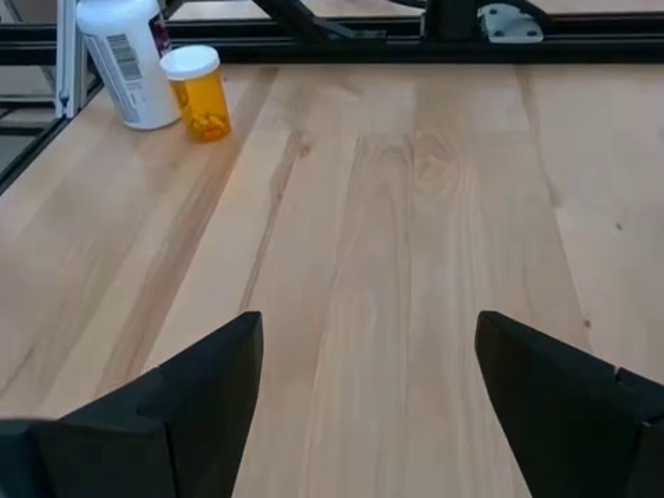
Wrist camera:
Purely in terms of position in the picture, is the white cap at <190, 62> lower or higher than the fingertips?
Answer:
In the picture, the white cap at <190, 62> appears higher than the fingertips.
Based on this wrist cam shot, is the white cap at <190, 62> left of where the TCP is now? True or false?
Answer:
true
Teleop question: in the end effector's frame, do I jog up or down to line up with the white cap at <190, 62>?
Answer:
Move up.
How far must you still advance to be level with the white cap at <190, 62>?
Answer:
Around 10.8 inches forward.
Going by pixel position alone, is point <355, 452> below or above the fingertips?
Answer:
Point <355, 452> appears below the fingertips in the image.
